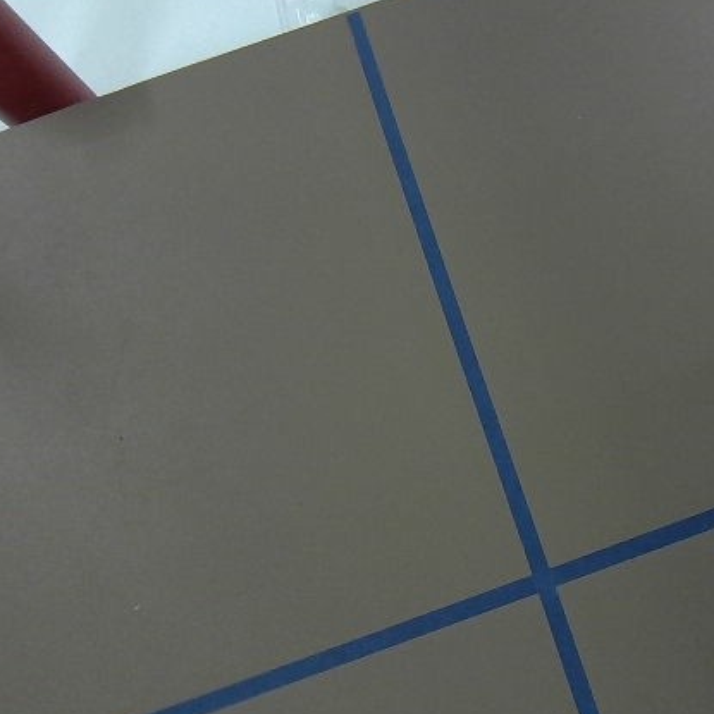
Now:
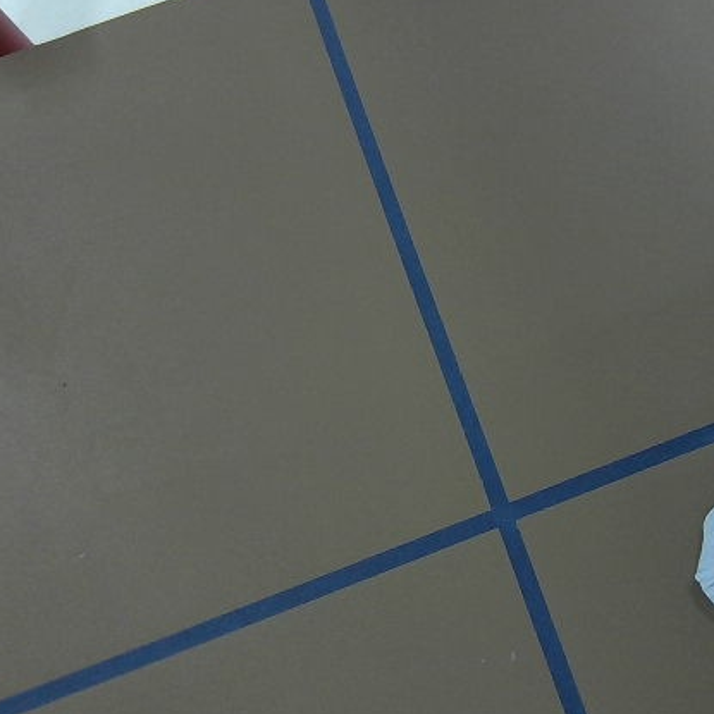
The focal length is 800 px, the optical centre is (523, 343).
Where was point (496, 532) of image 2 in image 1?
[536, 598]
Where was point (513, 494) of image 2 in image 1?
[554, 560]
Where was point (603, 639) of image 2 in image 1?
[640, 709]
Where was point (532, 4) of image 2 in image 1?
[579, 62]
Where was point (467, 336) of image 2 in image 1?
[510, 399]
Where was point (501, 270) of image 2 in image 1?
[545, 334]
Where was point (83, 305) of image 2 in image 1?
[138, 359]
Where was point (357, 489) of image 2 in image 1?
[400, 550]
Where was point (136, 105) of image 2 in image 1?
[190, 160]
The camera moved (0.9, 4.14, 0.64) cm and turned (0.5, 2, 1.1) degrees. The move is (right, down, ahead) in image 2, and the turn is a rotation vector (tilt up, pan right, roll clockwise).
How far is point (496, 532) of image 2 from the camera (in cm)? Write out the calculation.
In image 1: (536, 598)
Lens distortion: small
Corrected for the turn = (536, 598) rotated by (-0.5, -2, -1.1) degrees = (513, 606)
Disparity in y = 606 - 532 = 74 px
Pixels from centre = 606 - 343 = 263 px
Depth = (focal length * move down - pixels from centre * move ahead) / disparity = (800 * 4.14 - 263 * 0.64) / 74 = (3312 - 168.32) / 74 = 3143.68 / 74 = 42.5 cm
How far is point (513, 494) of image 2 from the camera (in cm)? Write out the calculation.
In image 1: (554, 560)
Lens distortion: small
Corrected for the turn = (554, 560) rotated by (-0.5, -2, -1.1) degrees = (530, 567)
Disparity in y = 567 - 494 = 73 px
Pixels from centre = 567 - 343 = 224 px
Depth = (focal length * move down - pixels from centre * move ahead) / disparity = (800 * 4.14 - 224 * 0.64) / 73 = (3312 - 143.36) / 73 = 3168.64 / 73 = 43.4 cm
